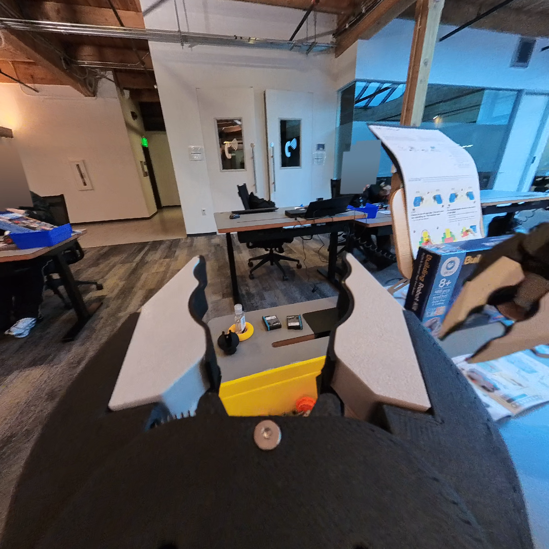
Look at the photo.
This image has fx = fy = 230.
As seen in the photo, which lies farther from the camera: the spot at (41, 61) or the spot at (121, 309)? the spot at (41, 61)
As seen in the photo, which lies farther from the camera: the spot at (180, 309) or the spot at (380, 240)? the spot at (380, 240)
As seen in the photo, which lies farther from the camera: the spot at (213, 226) or the spot at (416, 98)? the spot at (213, 226)
